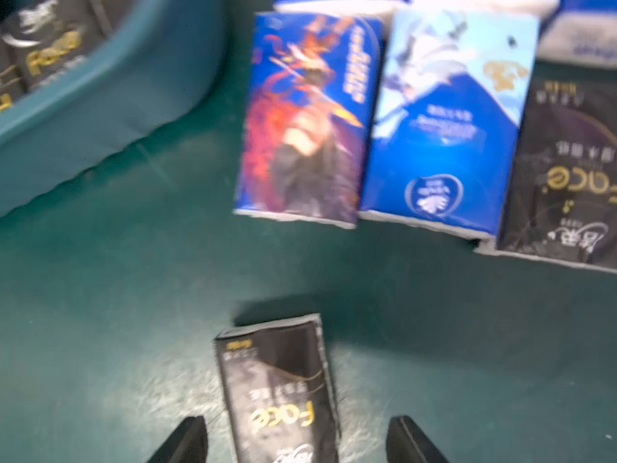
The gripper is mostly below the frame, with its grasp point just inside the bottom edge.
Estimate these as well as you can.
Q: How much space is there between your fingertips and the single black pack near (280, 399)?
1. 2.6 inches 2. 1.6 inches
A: 2. 1.6 inches
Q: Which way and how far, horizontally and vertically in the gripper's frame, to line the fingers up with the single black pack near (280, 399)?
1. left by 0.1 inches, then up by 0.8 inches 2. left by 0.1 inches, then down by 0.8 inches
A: 2. left by 0.1 inches, then down by 0.8 inches
